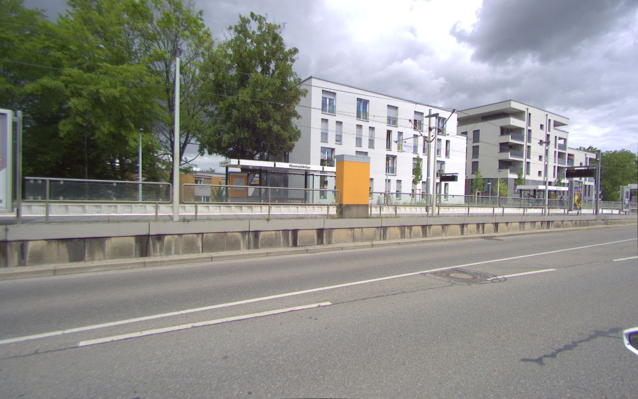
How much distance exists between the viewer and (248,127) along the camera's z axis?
22.2 metres

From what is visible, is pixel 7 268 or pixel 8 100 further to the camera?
pixel 8 100

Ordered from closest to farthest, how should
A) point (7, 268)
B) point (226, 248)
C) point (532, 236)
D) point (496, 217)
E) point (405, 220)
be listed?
point (7, 268) → point (226, 248) → point (405, 220) → point (532, 236) → point (496, 217)

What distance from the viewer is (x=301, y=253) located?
901 centimetres

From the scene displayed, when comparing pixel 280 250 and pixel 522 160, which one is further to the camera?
pixel 522 160

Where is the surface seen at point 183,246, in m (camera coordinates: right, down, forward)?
(-3.34, 1.05, 7.93)

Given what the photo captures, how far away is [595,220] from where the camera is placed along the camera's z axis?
22369 mm

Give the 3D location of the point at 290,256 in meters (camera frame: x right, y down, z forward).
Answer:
(-0.80, 1.36, 8.47)

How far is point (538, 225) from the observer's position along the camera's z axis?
1792 centimetres

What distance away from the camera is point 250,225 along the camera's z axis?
8.84 meters

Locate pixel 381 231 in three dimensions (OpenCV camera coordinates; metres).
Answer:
(2.12, 1.00, 11.51)

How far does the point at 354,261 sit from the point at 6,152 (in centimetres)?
732

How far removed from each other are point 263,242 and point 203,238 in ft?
5.34

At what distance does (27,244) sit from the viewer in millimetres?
6365

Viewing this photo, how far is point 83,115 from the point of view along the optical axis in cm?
2110

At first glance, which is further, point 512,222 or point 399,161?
point 399,161

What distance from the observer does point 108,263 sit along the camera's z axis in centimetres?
674

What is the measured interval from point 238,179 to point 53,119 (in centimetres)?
1631

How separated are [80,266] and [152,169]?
964 inches

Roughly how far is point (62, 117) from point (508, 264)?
32.1 metres

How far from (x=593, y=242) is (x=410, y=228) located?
22.8 feet

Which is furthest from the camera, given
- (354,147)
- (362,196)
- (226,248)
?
(354,147)

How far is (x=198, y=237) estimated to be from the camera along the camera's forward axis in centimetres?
823
